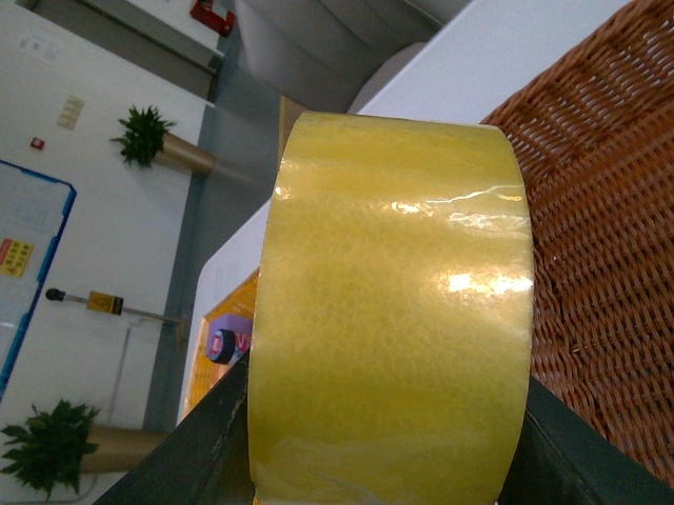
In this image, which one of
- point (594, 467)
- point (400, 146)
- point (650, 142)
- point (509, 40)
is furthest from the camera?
point (509, 40)

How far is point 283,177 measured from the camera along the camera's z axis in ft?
0.26

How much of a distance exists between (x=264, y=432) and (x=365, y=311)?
0.03 meters

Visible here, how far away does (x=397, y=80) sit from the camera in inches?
22.90

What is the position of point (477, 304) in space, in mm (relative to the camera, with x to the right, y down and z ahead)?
(23, 8, 70)

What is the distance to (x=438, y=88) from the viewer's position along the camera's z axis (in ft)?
1.65

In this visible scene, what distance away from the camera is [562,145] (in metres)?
0.31

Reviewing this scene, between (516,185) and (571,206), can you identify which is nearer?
(516,185)

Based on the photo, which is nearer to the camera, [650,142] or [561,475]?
[561,475]

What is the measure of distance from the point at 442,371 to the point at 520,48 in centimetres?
44.1

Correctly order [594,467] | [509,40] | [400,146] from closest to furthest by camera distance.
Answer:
[594,467]
[400,146]
[509,40]

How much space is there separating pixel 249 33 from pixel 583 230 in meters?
1.12

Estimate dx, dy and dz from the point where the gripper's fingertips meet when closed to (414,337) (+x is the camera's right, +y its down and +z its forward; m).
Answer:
(0.005, -0.009, -0.031)

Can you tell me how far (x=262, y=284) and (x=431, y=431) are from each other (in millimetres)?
38

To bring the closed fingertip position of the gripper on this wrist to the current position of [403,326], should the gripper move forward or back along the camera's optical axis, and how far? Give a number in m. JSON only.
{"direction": "back", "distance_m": 0.031}

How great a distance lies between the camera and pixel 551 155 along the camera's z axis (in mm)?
321

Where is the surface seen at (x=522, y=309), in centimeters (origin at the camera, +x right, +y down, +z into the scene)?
(3.1, 0.9, 7.0)

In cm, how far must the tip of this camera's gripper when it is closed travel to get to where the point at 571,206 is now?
26.9

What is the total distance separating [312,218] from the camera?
0.244 feet

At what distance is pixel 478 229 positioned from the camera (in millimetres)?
74

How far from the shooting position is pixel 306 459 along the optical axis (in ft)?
0.24

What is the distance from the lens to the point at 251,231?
2.700ft

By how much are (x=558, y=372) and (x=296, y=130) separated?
0.26 metres

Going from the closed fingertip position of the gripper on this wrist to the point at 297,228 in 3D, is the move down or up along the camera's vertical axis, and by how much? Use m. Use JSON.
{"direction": "up", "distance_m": 0.027}

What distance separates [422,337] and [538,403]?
1.00 inches

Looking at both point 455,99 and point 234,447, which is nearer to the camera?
point 234,447

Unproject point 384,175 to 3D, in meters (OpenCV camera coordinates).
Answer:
(0.009, -0.015, 0.079)
